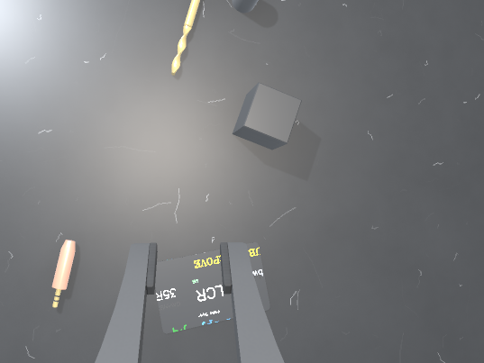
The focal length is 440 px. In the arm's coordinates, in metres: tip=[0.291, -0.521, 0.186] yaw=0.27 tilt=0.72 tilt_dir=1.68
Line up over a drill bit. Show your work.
Drill bit: at (187, 28)
Where the gripper would land if lowered vertically: (154, 225)
Error right in the picture ≈ 0.026 m
Error up in the picture ≈ 0.158 m
Picture right, in the arm's axes = (cos(yaw), sin(yaw)) = (cos(0.27), sin(0.27)) = (0.964, 0.267)
Picture up, in the arm's axes = (-sin(yaw), cos(yaw)) = (-0.267, 0.964)
Move = error right × picture right + error up × picture up = 0.026 × (0.964, 0.267) + 0.158 × (-0.267, 0.964) = (-0.017, 0.159) m
New position = tip + move = (0.291, -0.521) + (-0.017, 0.159) = (0.274, -0.362) m
Length of the move = √((-0.017)² + 0.159²) = 0.160 m
Already lined up (within 0.02 m)? 0.160 ≥ 0.02, so no
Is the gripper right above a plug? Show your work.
Plug: at (63, 268)
Where the gripper would land if lowered vertically: (154, 225)
Error right in the picture ≈ -0.066 m
Error up in the picture ≈ -0.028 m
Picture right, in the arm's axes = (cos(yaw), sin(yaw)) = (cos(0.27), sin(0.27)) = (0.964, 0.267)
Picture up, in the arm's axes = (-sin(yaw), cos(yaw)) = (-0.267, 0.964)
Move = error right × picture right + error up × picture up = -0.066 × (0.964, 0.267) + (-0.028) × (-0.267, 0.964) = (-0.056, -0.045) m
New position = tip + move = (0.291, -0.521) + (-0.056, -0.045) = (0.235, -0.566) m
Length of the move = √((-0.056)² + (-0.045)²) = 0.072 m
Lined up (within 0.02 m)? 0.072 ≥ 0.02, so no
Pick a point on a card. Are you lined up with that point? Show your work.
Card: at (199, 289)
Where the gripper would land if lowered vertically: (154, 225)
Error right in the picture ≈ 0.034 m
Error up in the picture ≈ -0.049 m
Picture right, in the arm's axes = (cos(yaw), sin(yaw)) = (cos(0.27), sin(0.27)) = (0.964, 0.267)
Picture up, in the arm's axes = (-sin(yaw), cos(yaw)) = (-0.267, 0.964)
Move = error right × picture right + error up × picture up = 0.034 × (0.964, 0.267) + (-0.049) × (-0.267, 0.964) = (0.046, -0.038) m
New position = tip + move = (0.291, -0.521) + (0.046, -0.038) = (0.337, -0.559) m
Length of the move = √(0.046² + (-0.038)²) = 0.060 m
Lined up (within 0.02 m)? 0.060 ≥ 0.02, so no
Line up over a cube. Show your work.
Cube: at (267, 116)
Where the gripper would land if lowered vertically: (154, 225)
Error right in the picture ≈ 0.080 m
Error up in the picture ≈ 0.080 m
Picture right, in the arm's axes = (cos(yaw), sin(yaw)) = (cos(0.27), sin(0.27)) = (0.964, 0.267)
Picture up, in the arm's axes = (-sin(yaw), cos(yaw)) = (-0.267, 0.964)
Move = error right × picture right + error up × picture up = 0.080 × (0.964, 0.267) + 0.080 × (-0.267, 0.964) = (0.056, 0.098) m
New position = tip + move = (0.291, -0.521) + (0.056, 0.098) = (0.347, -0.423) m
Length of the move = √(0.056² + 0.098²) = 0.113 m
Already lined up (within 0.02 m)? 0.113 ≥ 0.02, so no
